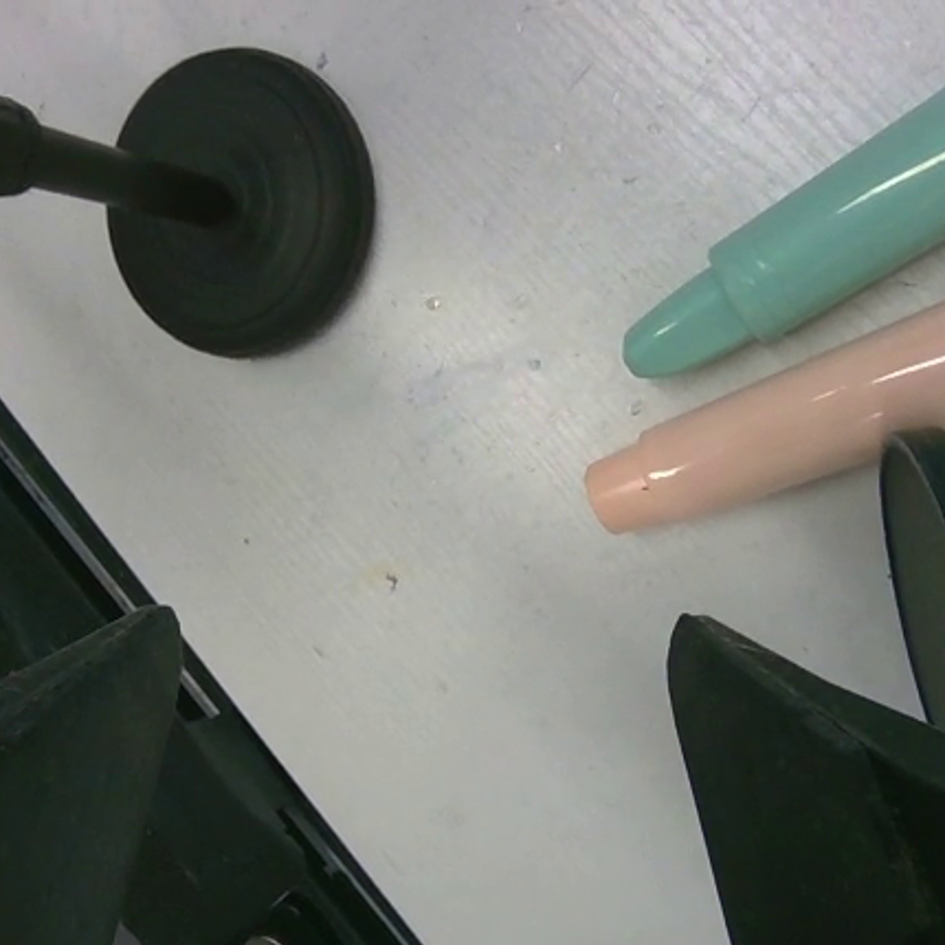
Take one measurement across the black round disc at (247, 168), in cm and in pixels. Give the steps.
Actual size ≈ 10.7 cm
Edge pixels: (220, 355), (265, 53)
Size in the image = sqrt((265 - 220)^2 + (355 - 53)^2) = 305 px
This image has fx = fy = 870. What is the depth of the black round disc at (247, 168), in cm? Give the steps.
Depth = focal length * actual size / size in the image = 870 * 10.7 / 305 = 30.5 cm
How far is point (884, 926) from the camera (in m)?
0.08
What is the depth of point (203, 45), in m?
0.32
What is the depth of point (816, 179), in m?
0.23
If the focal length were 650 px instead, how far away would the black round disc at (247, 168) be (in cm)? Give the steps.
Depth = focal length * actual size / size in the image = 650 * 10.7 / 305 = 22.8 cm
